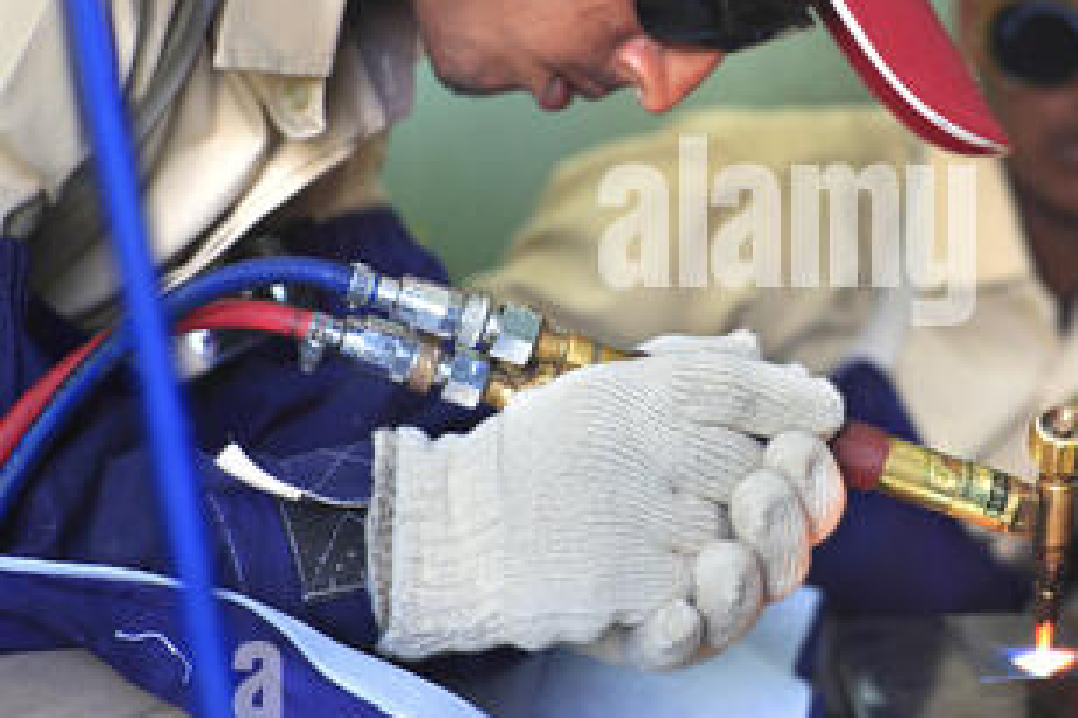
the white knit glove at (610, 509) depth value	100.6 centimetres
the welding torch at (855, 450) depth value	105.4 centimetres
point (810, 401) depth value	104.2 centimetres
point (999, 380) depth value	155.9 centimetres
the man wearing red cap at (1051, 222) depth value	162.0 centimetres
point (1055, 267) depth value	162.5 centimetres
